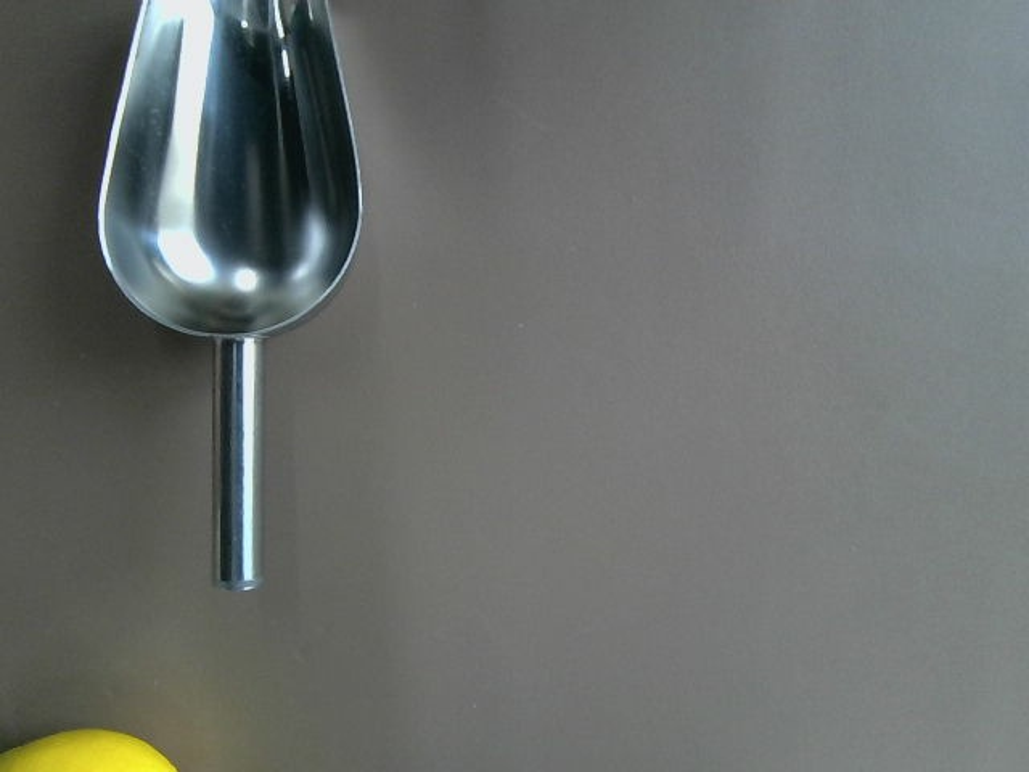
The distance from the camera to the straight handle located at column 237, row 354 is 28.1 cm.
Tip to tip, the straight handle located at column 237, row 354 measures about 9.7 cm.
